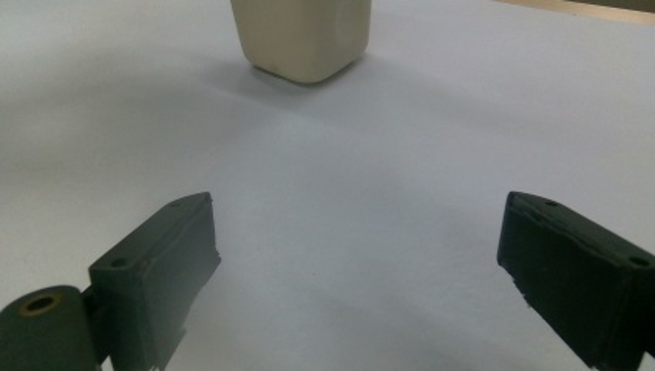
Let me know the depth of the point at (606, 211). 16.0 cm
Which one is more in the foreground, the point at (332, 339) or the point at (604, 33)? the point at (332, 339)
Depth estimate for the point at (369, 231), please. 15.6 cm
